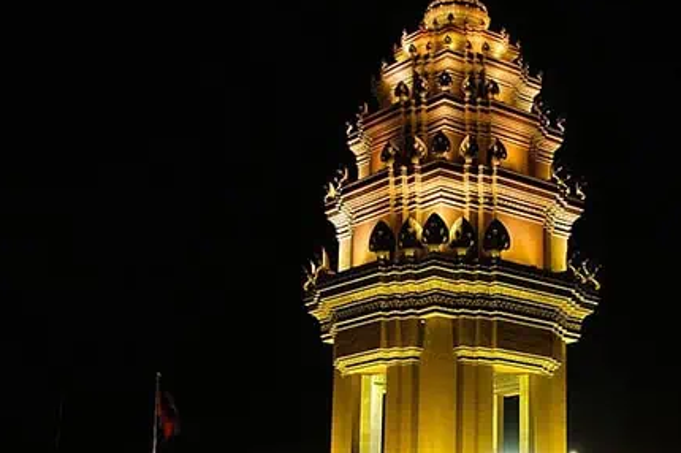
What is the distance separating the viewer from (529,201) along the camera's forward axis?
47024 millimetres

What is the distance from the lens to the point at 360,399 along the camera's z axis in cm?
4637

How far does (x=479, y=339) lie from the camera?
144 feet

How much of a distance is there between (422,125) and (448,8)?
4960 millimetres

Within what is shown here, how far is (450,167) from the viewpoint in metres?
45.7

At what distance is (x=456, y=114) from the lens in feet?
155

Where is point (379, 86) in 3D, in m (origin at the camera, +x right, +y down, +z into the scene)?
(1.43, -5.12, 50.56)

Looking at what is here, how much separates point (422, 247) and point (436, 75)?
6825 millimetres

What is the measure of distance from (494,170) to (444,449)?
9.63 m

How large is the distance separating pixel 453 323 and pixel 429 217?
3784 millimetres

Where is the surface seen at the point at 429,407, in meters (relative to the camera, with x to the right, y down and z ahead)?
(2.81, 5.70, 43.20)

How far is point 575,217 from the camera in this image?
4878 cm

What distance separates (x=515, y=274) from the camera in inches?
1764

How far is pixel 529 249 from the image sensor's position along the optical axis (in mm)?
47019

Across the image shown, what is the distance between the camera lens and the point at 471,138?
46.9 m

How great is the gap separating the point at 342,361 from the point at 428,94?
9.70m

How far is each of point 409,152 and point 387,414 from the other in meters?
8.98

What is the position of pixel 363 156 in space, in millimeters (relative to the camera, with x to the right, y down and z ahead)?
(849, -2566, 50392)
